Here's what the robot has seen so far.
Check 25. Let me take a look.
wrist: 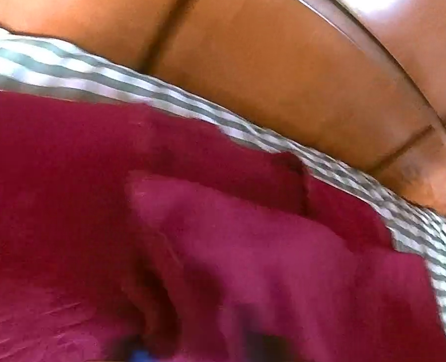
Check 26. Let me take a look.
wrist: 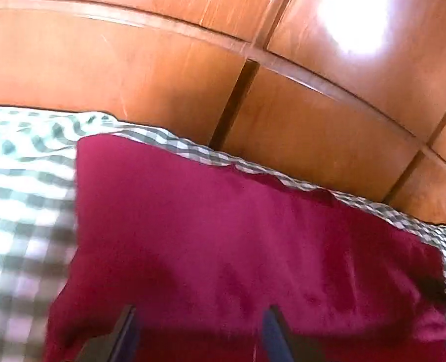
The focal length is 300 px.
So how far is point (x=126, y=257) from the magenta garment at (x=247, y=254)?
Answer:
8.7 cm
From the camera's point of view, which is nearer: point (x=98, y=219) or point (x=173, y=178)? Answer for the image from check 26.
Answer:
point (x=98, y=219)
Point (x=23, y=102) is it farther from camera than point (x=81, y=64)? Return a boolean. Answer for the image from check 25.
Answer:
false
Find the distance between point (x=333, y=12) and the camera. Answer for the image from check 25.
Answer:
24.9 cm
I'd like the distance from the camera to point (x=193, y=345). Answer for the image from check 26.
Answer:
15.4 cm
